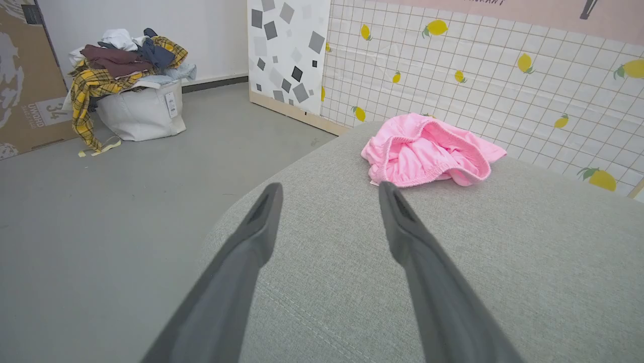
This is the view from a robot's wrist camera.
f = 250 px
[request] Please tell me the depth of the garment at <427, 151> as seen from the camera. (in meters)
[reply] That's 0.36 m.
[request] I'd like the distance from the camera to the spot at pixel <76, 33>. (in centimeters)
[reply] It's 110 cm away.
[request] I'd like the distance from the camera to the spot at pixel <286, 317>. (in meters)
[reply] Roughly 0.22 m.
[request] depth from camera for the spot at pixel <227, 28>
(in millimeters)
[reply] It's about 1672 mm away.
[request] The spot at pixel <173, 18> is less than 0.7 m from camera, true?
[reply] nope
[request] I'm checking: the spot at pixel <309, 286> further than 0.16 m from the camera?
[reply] yep
